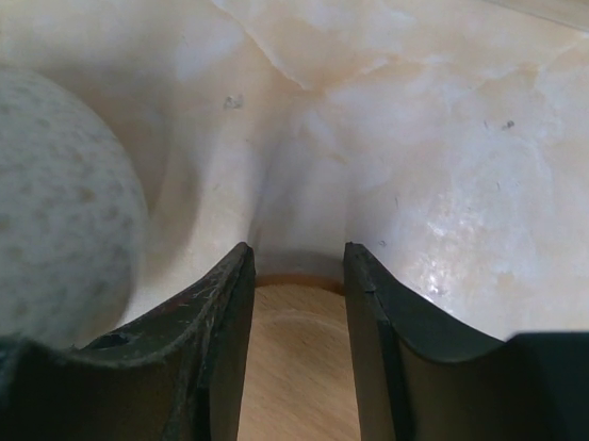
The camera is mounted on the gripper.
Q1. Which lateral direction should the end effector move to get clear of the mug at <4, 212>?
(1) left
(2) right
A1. 2

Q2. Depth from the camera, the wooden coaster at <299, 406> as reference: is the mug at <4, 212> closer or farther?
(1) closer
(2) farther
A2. 1

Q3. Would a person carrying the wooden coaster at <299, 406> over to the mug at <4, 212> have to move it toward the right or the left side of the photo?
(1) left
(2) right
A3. 1

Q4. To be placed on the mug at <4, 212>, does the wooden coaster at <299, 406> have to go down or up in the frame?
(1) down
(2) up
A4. 2

